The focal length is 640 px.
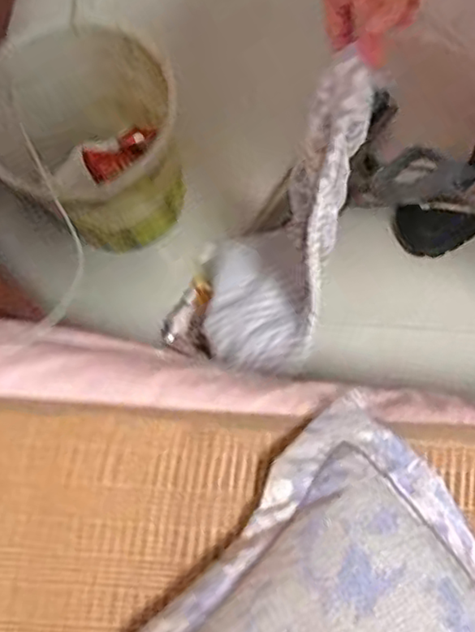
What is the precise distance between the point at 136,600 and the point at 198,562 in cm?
5.0

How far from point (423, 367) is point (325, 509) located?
1.754 ft

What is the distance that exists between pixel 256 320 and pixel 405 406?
11.72 inches

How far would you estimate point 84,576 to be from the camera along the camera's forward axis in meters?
0.494

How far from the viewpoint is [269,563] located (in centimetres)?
43.0

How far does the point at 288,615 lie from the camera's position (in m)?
0.397

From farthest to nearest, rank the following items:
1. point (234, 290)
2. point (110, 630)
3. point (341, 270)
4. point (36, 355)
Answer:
point (341, 270) → point (234, 290) → point (36, 355) → point (110, 630)

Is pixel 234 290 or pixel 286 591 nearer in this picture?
pixel 286 591

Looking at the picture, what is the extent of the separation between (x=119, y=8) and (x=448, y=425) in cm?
100.6

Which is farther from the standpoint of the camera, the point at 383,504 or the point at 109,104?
the point at 109,104

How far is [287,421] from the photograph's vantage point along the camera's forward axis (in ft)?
1.677

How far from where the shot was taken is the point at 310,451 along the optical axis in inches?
18.63

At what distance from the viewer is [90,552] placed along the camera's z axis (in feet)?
1.633

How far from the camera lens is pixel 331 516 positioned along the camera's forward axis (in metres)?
0.421

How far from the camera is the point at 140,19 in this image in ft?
3.892

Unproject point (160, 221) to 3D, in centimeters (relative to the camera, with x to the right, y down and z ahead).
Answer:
(-11.2, -14.1, 95.4)

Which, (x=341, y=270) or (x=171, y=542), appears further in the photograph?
(x=341, y=270)

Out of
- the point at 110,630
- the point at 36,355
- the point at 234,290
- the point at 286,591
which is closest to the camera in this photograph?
the point at 286,591

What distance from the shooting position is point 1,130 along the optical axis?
2.941 ft

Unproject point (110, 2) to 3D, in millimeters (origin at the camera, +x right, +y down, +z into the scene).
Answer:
(-231, -578, 1161)

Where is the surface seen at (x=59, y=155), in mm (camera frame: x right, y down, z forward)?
(-265, -244, 973)

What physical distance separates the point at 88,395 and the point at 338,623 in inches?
9.76

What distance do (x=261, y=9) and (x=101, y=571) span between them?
1.103 m
